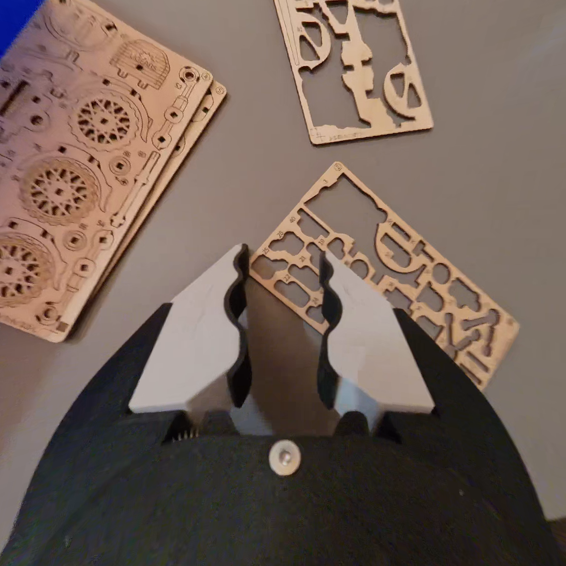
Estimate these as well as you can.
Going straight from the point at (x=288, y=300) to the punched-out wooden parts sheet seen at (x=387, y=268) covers 6.7 centimeters.
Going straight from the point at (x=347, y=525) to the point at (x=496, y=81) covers 28.6 centimeters.
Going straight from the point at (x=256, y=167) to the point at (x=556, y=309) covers 23.0 centimeters.
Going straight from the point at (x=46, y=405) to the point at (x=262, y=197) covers 15.2 centimeters.
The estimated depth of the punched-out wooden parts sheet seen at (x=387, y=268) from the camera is 16.7 centimeters.
